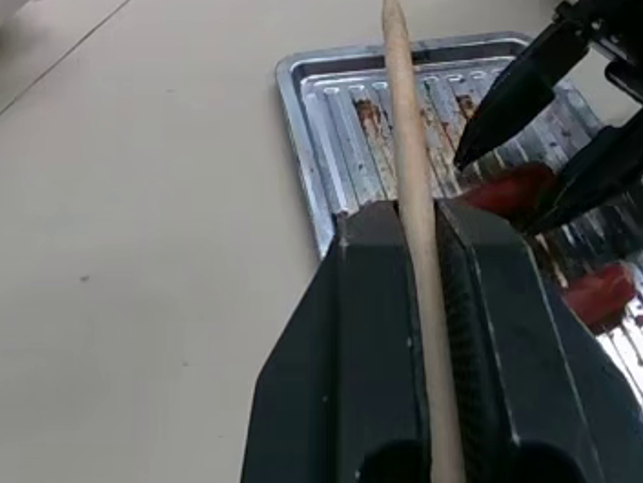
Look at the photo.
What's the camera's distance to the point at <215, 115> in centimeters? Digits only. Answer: 32.8
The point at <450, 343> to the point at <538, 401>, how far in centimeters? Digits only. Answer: 1.6
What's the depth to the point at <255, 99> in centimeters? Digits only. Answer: 33.4
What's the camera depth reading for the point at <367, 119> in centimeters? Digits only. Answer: 31.8
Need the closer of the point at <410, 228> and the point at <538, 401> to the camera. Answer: point at <538, 401>
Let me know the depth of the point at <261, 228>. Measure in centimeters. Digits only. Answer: 28.7
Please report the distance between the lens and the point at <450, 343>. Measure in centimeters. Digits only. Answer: 7.7
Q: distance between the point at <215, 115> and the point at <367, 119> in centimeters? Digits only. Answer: 6.9
